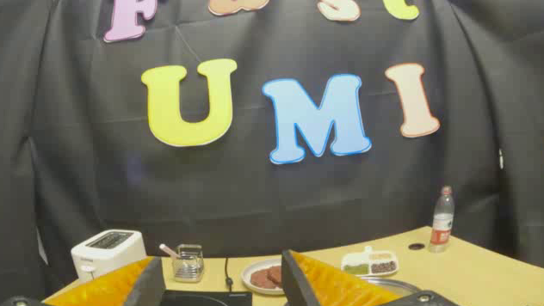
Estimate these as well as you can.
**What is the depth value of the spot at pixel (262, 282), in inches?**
28.3 in

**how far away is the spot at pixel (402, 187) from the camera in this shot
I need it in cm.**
101.7 cm

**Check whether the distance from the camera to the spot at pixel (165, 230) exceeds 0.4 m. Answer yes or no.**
Yes

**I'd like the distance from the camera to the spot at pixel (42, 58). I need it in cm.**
84.7 cm

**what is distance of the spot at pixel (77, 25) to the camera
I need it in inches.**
35.5 in

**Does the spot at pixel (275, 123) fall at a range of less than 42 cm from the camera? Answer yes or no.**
No

